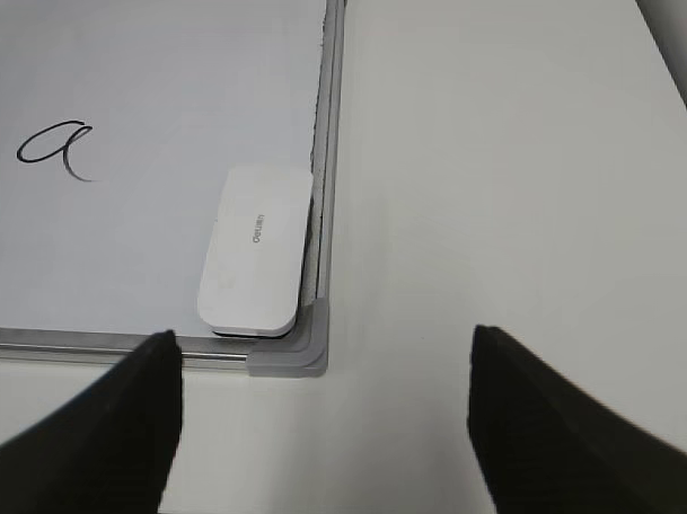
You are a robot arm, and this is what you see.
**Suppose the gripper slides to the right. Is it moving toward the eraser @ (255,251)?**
No

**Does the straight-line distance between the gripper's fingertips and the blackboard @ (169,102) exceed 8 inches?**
Yes

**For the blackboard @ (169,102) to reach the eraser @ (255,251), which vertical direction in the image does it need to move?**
Down

